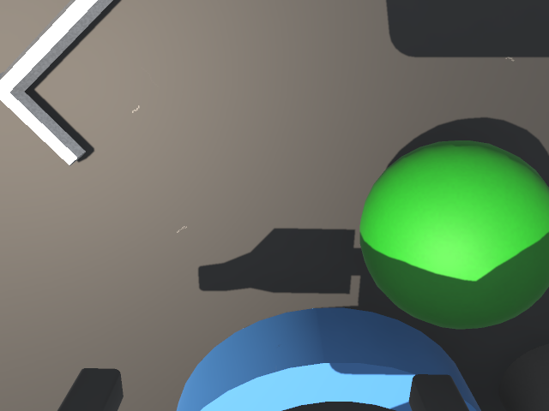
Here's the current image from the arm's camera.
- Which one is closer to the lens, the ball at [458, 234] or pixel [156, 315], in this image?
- The ball at [458, 234], I think.
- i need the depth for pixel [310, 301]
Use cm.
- The depth is 13.4 cm.
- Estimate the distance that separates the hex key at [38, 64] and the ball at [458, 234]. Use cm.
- About 10.0 cm, straight-line.
